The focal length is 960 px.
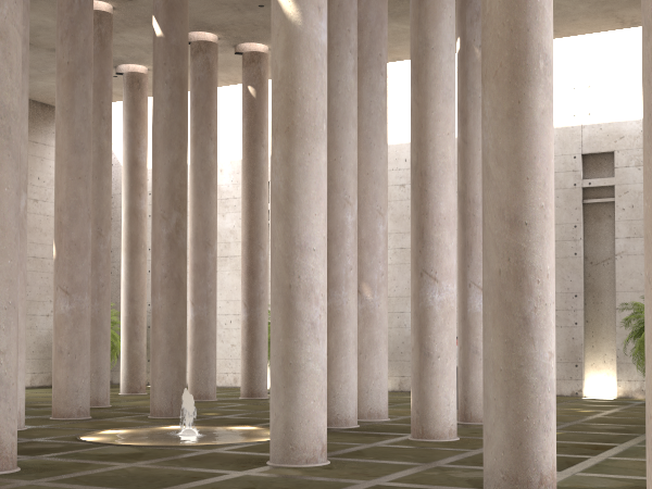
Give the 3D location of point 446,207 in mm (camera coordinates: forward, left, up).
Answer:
(16593, -2069, 641)

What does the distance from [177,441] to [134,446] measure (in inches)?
36.7

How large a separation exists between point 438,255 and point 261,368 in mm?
12880

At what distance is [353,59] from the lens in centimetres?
1954

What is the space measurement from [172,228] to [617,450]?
36.5ft

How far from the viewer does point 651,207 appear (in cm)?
714

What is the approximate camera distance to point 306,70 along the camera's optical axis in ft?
44.4

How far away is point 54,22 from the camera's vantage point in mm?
27397

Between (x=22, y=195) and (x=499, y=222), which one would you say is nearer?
(x=499, y=222)

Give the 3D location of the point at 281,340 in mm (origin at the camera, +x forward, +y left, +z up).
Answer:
(13209, 603, -1323)

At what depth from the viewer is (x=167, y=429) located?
60.7 ft

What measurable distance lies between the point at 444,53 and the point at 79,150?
893 centimetres

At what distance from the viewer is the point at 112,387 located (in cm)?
3527

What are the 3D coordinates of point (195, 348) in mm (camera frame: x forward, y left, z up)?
(27327, 3704, -2946)

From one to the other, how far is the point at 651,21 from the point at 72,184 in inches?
642

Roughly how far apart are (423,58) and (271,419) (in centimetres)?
713

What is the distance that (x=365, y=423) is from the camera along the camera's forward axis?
778 inches

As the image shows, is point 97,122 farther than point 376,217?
Yes

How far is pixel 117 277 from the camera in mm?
37599

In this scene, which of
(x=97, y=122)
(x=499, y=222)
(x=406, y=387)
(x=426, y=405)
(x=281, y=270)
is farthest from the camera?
(x=406, y=387)

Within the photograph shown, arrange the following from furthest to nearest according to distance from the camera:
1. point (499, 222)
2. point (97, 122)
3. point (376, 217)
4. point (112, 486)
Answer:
point (97, 122) → point (376, 217) → point (112, 486) → point (499, 222)

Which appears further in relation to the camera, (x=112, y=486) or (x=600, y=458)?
(x=600, y=458)

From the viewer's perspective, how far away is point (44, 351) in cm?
3578
